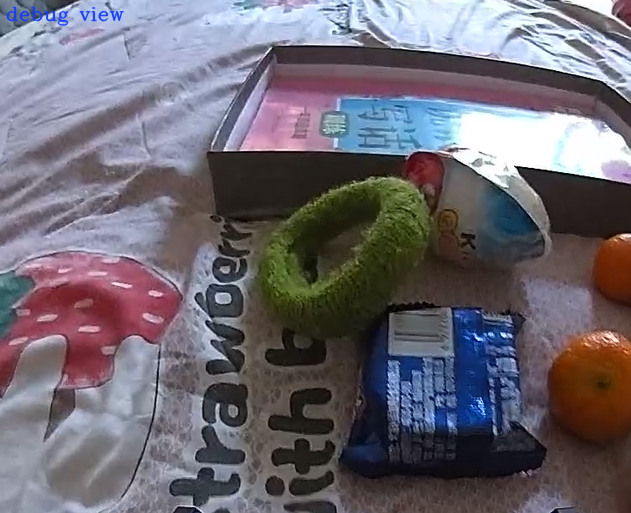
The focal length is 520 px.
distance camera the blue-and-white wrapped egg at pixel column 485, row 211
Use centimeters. Approx. 19.2cm
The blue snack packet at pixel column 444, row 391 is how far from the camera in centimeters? Approx. 15.4cm
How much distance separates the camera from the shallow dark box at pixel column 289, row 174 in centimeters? Approx. 25.4cm
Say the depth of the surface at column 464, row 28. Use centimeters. Approx. 60.4cm
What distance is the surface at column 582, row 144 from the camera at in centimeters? Approx. 35.0cm
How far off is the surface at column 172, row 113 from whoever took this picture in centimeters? Approx. 37.2cm
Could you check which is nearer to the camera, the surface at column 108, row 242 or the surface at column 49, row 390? The surface at column 49, row 390
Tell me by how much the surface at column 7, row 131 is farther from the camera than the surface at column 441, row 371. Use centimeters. Approx. 21.5cm
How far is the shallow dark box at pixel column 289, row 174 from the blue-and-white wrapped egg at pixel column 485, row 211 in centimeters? Approx. 10.2cm
